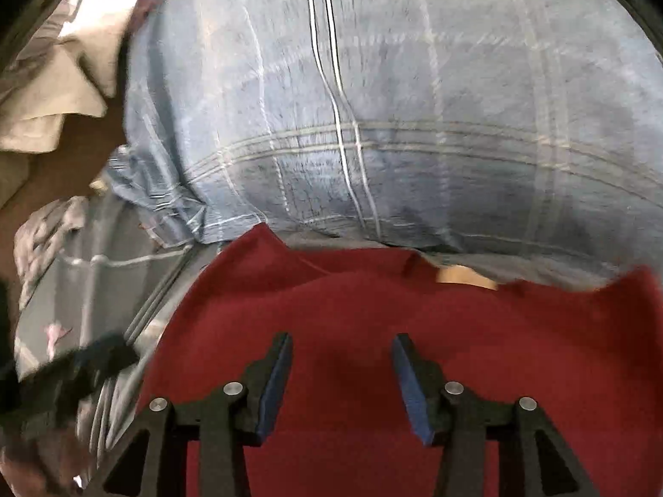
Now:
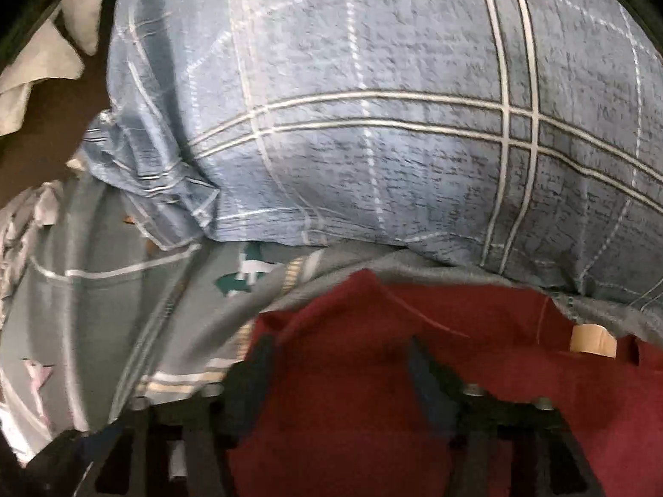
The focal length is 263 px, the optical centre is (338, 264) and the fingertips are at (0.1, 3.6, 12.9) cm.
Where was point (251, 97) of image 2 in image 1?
[218, 143]
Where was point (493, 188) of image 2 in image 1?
[342, 177]
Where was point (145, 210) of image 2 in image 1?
[154, 219]
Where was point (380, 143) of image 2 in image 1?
[281, 164]
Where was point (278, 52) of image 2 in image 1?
[229, 114]
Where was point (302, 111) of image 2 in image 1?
[242, 150]
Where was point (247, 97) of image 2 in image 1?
[217, 143]
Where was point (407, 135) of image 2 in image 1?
[292, 156]
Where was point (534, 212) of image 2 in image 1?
[374, 186]
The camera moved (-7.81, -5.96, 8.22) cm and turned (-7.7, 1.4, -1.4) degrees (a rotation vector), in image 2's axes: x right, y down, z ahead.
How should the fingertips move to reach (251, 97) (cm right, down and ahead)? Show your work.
Match in image 1: (218, 143)
Lens distortion: too large to triangulate
Depth by eye ≈ 14.3 cm
Right of the camera ≈ -5.8 cm
Down from the camera ≈ -11.2 cm
From the fingertips = (right, down, depth) - fingertips = (-5.8, -11.2, 14.3) - (0.1, 3.6, 12.9) = (-5.9, -14.8, 1.4) cm
Between the fingers? no
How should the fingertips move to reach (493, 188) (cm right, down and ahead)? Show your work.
Match in image 1: (342, 177)
Lens distortion: too large to triangulate
Depth by eye ≈ 11.7 cm
Right of the camera ≈ 8.2 cm
Down from the camera ≈ -4.0 cm
From the fingertips = (right, down, depth) - fingertips = (8.2, -4.0, 11.7) - (0.1, 3.6, 12.9) = (8.1, -7.6, -1.2) cm
Between the fingers? no
